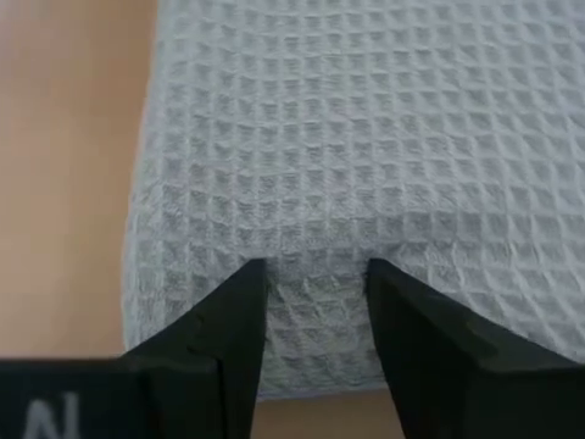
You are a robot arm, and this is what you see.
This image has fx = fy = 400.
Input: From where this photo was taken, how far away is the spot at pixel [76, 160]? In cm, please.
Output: 10.9 centimeters
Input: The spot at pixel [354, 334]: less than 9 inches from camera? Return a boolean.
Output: True
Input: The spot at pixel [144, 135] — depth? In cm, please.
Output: 10.9 centimeters
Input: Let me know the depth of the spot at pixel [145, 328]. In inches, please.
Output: 3.9 inches
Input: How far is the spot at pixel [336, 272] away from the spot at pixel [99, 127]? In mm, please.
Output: 78 millimeters
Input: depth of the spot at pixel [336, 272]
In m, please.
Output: 0.107 meters
